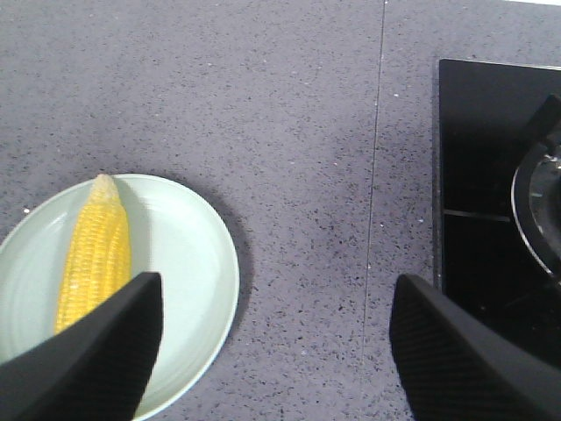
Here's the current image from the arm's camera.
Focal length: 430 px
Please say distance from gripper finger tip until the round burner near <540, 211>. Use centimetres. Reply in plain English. The gap from the gripper tips to the round burner near <540, 211> is around 33.0 centimetres.
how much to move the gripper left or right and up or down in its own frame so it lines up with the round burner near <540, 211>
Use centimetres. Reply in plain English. The alignment correction needed for the round burner near <540, 211> in the tool frame is 22.2 centimetres to the right and 7.4 centimetres down.
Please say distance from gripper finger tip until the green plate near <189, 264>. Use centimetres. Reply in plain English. The gap from the gripper tips to the green plate near <189, 264> is around 24.9 centimetres.
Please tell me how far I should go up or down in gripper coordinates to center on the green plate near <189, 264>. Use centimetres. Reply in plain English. The up/down offset of the green plate near <189, 264> from the tool axis, in the gripper's own frame, is 11.1 centimetres down.
